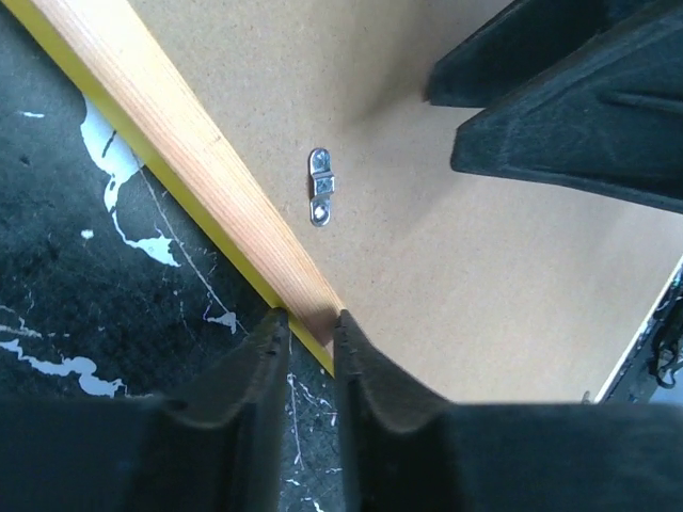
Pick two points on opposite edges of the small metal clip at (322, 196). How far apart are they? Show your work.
Actual size ≈ 2.4 cm
Opposite edges: (321, 148), (323, 225)
Apparent size = sqrt((323 - 321)^2 + (225 - 148)^2) = 77 px
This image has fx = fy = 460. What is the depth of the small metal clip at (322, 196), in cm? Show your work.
Depth = focal length * actual size / apparent size = 460 * 2.4 / 77 = 14.3 cm
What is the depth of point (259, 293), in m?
0.148
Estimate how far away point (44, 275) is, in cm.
11.1
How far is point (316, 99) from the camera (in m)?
0.132
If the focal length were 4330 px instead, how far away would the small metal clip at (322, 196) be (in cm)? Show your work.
Depth = focal length * actual size / apparent size = 4330 * 2.4 / 77 = 135.0 cm
